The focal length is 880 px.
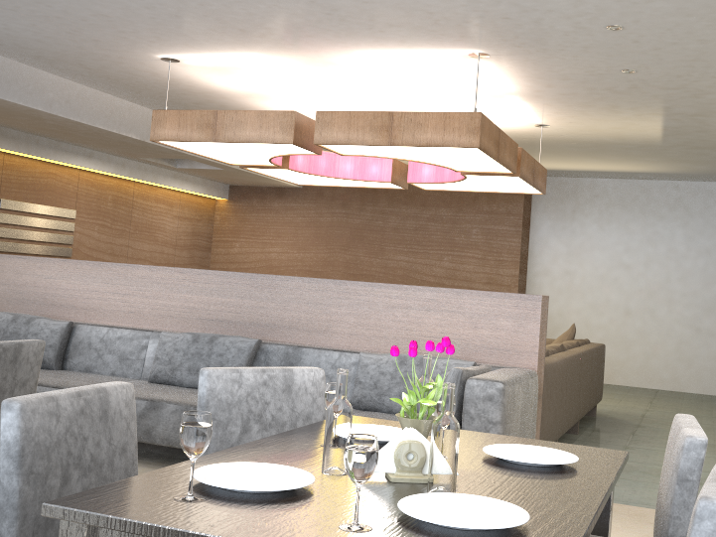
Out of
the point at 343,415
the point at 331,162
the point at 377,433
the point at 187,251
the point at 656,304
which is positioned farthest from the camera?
the point at 187,251

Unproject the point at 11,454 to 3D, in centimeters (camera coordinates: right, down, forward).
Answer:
(-59, 31, 154)

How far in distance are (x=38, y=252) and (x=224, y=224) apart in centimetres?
335

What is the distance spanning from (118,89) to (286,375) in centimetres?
589

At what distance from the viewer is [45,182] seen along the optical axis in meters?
9.07

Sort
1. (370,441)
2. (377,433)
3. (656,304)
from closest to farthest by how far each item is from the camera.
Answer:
1. (370,441)
2. (377,433)
3. (656,304)

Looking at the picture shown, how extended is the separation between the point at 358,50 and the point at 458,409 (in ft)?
8.82

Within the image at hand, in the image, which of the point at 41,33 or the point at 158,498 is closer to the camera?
the point at 158,498

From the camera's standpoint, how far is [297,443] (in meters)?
2.01

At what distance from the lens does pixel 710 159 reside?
864 centimetres

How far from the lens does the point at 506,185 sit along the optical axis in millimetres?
7291

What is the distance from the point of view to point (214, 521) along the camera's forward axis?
1.34 meters

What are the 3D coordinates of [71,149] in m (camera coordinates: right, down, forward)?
(-2.94, -1.23, 9.10)

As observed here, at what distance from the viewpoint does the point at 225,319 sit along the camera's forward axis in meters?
5.26

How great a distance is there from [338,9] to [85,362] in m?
2.57

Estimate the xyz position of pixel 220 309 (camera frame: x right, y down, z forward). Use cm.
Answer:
(-81, 24, 528)

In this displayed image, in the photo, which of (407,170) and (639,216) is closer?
(407,170)

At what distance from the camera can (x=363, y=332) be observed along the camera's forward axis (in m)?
4.93

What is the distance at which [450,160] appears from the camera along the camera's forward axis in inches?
241

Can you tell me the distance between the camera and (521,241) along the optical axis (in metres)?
10.6

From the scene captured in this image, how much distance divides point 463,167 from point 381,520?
17.1ft

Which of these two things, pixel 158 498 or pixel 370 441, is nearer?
pixel 370 441

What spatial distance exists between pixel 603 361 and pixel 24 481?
6.54 metres
